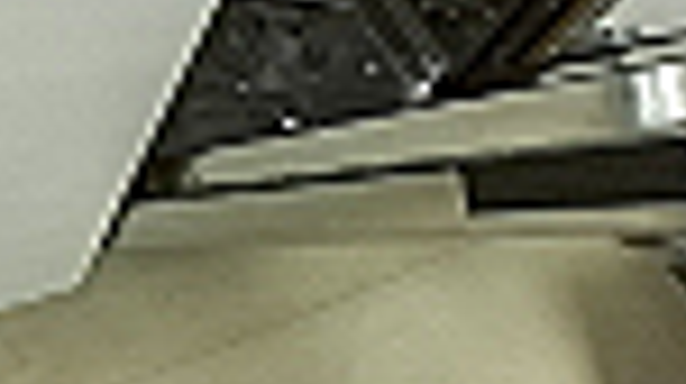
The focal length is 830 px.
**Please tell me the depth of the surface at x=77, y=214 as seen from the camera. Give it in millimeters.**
Approximately 673 mm.

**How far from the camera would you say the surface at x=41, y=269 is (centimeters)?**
Approximately 75.8 cm.

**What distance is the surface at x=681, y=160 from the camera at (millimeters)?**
Approximately 401 mm.

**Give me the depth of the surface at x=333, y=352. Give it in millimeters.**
Approximately 1182 mm.

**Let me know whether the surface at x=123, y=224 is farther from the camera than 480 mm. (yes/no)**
Yes.

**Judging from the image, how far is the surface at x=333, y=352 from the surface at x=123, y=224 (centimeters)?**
Approximately 43.5 cm.

